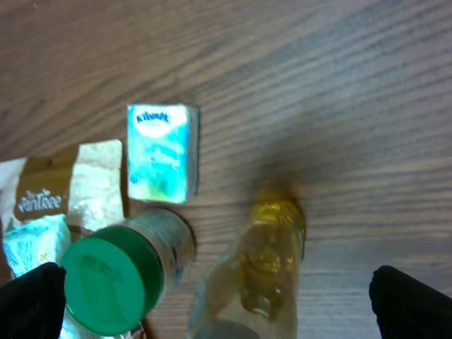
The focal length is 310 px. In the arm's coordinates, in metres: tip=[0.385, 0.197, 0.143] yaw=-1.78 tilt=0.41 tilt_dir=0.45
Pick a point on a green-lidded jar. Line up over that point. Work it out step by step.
Green-lidded jar: pixel (125, 264)
Where the gripper would land: (276, 192)
Error right in the picture: about -0.081 m
Error up in the picture: about -0.033 m
Picture right, in the arm's axes = (cos(yaw), sin(yaw)) = (cos(-1.78), sin(-1.78)) = (-0.208, -0.978)
Picture up, in the arm's axes = (-sin(yaw), cos(yaw)) = (0.978, -0.208)
Move = error right * picture right + error up * picture up = -0.081 * (-0.208, -0.978) + (-0.033) * (0.978, -0.208) = (-0.015, 0.086) m
New position = tip + move = (0.385, 0.197) + (-0.015, 0.086) = (0.370, 0.283) m
Length of the move = sqrt((-0.015)^2 + 0.086^2) = 0.087 m
Lined up before moving (within 0.02 m)? 0.087 >= 0.02, so no
